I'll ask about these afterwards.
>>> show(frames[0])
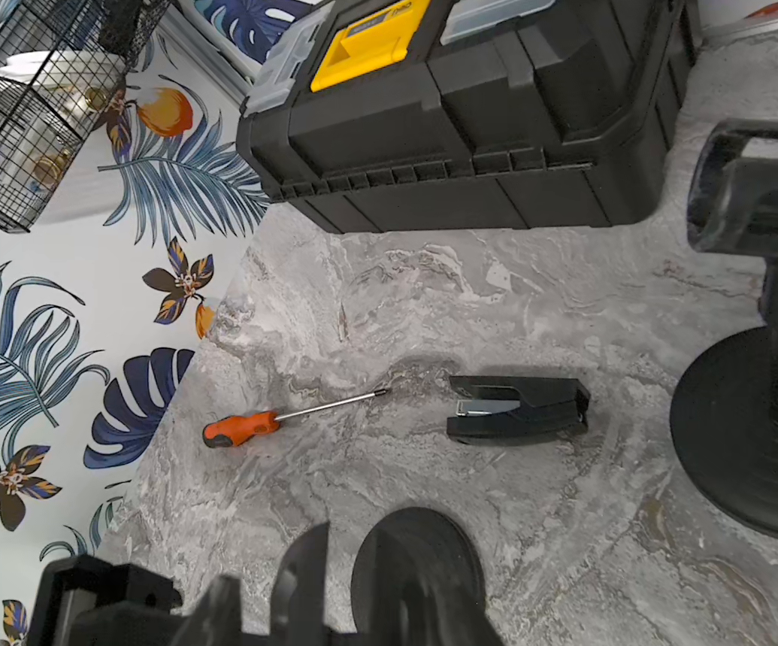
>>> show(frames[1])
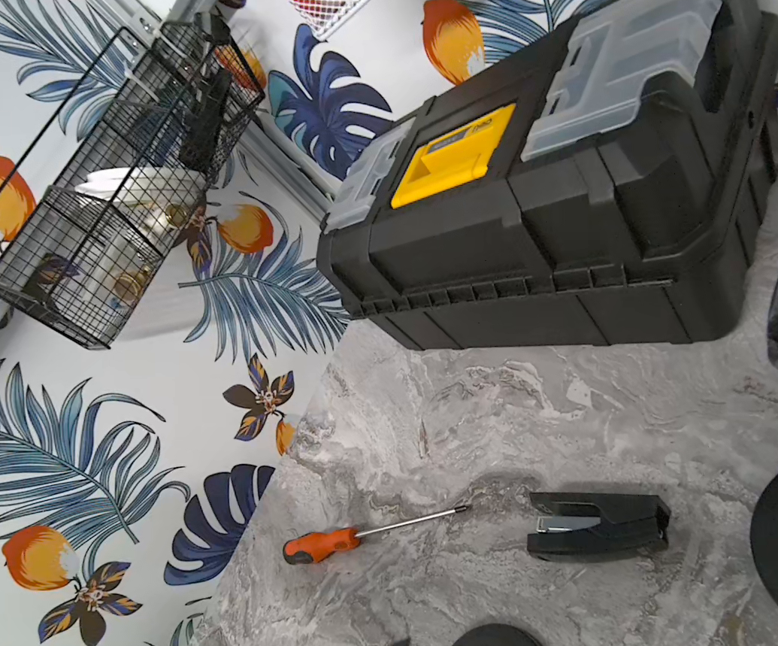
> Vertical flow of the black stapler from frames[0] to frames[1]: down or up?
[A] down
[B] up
A
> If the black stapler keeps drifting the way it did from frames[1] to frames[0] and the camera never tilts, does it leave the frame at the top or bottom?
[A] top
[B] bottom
A
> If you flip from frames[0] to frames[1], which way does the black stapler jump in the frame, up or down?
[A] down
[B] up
A
